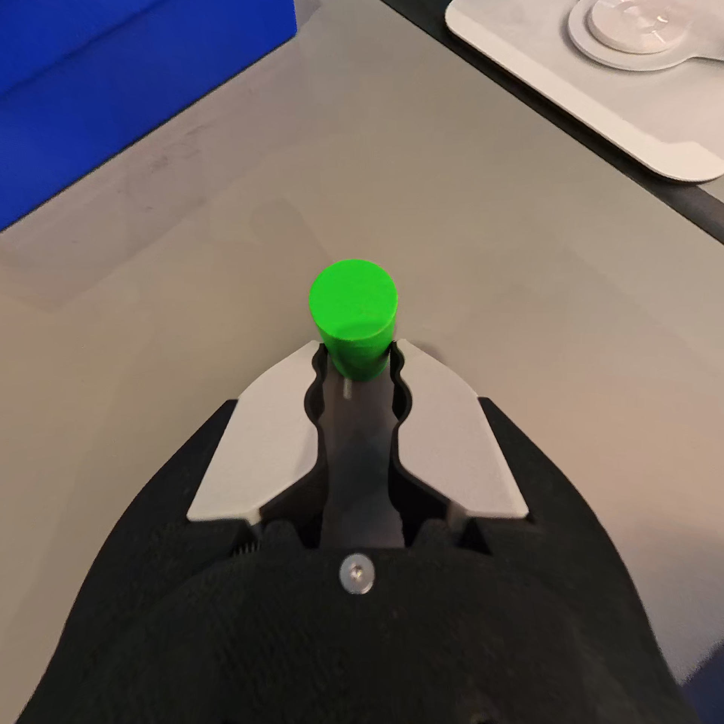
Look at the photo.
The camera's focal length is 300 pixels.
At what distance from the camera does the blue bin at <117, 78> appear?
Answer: 185 millimetres
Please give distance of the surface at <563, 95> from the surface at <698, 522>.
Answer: 254 millimetres
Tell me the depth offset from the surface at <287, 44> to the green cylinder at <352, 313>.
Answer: -135 millimetres
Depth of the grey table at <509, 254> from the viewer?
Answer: 173 millimetres
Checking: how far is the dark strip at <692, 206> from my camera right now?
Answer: 175 millimetres
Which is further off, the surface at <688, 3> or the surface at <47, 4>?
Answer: The surface at <688, 3>
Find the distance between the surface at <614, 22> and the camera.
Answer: 204 millimetres
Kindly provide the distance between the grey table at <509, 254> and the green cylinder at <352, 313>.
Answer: 121 millimetres
